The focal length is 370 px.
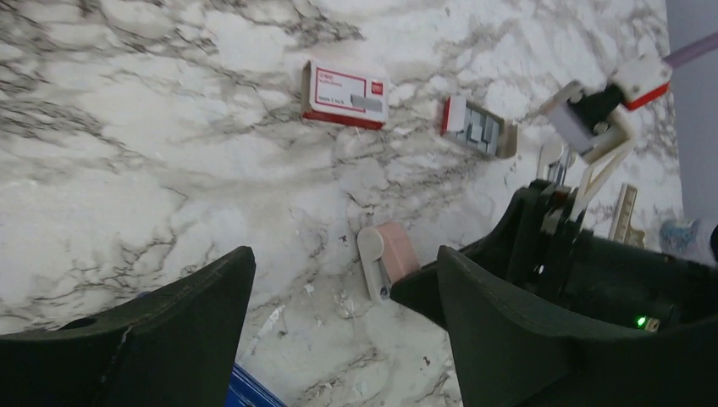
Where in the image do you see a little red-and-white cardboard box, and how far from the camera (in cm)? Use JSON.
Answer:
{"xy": [345, 93], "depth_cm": 28.1}

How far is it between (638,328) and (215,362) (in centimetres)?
18.8

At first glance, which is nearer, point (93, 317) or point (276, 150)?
point (93, 317)

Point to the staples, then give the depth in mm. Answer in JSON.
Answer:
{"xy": [476, 129], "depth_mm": 350}

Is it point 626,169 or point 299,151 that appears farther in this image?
point 626,169

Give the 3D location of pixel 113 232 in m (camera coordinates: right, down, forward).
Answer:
(-0.151, 0.015, 0.220)

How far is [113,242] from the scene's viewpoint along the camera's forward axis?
0.220 metres

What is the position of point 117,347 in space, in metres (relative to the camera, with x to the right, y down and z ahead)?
(-0.043, 0.025, 0.064)

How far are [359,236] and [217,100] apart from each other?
0.141 meters

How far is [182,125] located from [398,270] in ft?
0.583

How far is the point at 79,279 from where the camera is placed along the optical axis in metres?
0.211

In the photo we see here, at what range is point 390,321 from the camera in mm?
310

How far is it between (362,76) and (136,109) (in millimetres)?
160

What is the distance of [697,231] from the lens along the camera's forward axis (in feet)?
1.647

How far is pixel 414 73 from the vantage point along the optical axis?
33.2 centimetres

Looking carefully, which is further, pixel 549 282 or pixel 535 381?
pixel 549 282

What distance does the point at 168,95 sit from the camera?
237mm

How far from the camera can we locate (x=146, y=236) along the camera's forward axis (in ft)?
0.748

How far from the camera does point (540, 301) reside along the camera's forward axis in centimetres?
9.0
